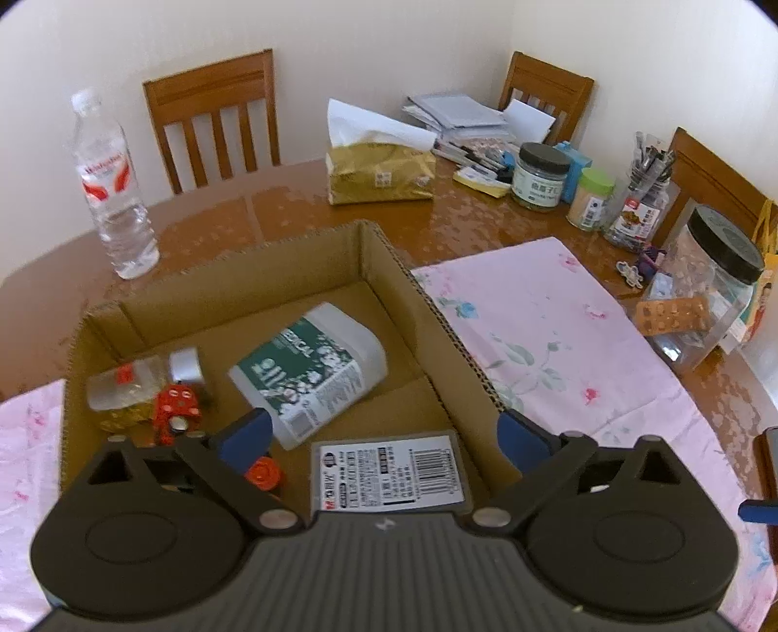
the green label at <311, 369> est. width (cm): 5
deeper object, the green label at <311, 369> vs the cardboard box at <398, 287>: cardboard box
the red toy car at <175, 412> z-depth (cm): 17
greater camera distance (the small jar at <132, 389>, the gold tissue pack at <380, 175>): gold tissue pack
